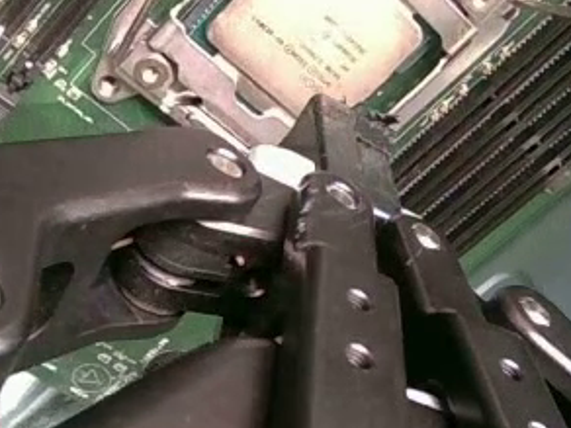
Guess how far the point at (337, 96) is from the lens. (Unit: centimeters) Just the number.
19.8
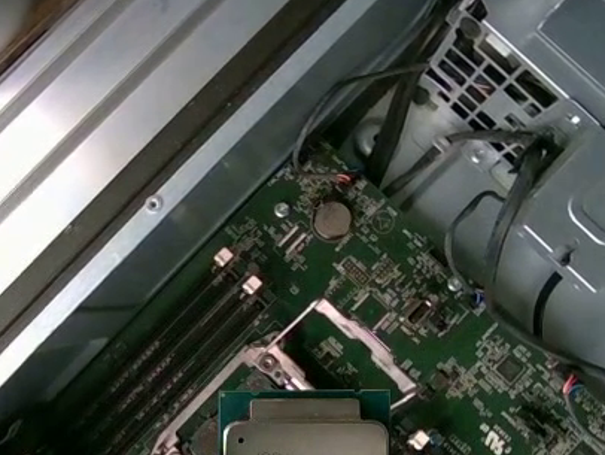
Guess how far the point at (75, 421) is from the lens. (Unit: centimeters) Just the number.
30.3
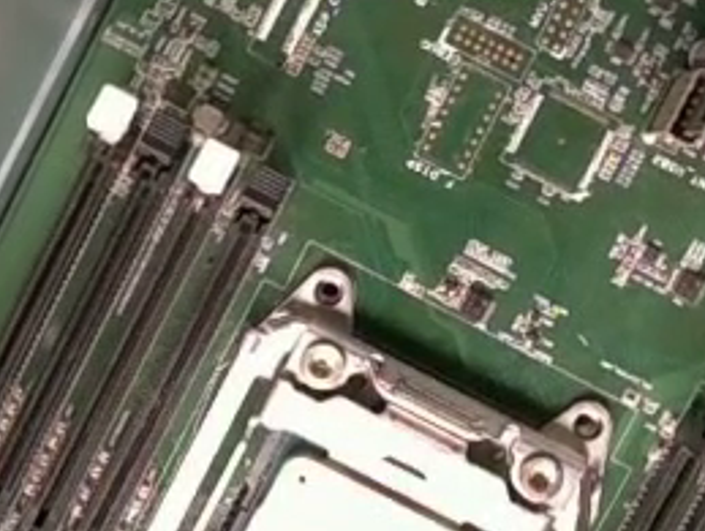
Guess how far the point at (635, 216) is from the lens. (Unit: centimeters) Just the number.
20.7
